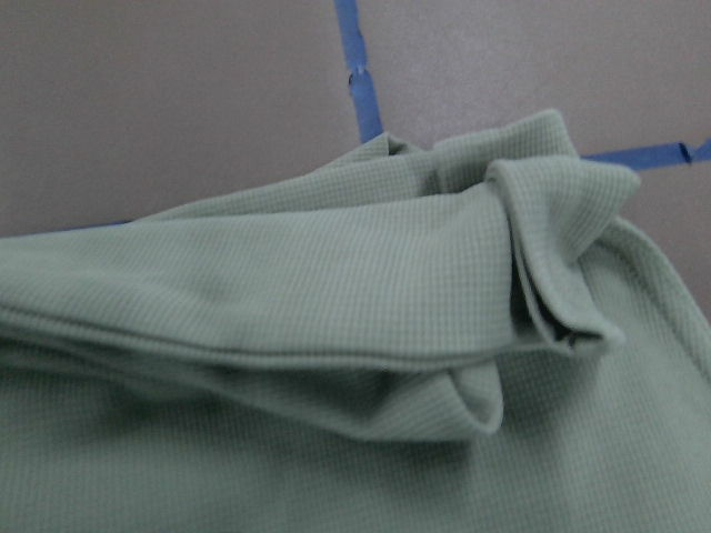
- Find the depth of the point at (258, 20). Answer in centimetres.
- Close to 23 cm.
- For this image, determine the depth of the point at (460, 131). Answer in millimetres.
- Maybe 212 mm.
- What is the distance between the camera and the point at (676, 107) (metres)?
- Close to 0.21 m.
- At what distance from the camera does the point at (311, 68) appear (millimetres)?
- 225 mm from the camera.
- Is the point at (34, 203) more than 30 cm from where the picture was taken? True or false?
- false
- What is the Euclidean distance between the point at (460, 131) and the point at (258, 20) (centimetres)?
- Approximately 11 cm.
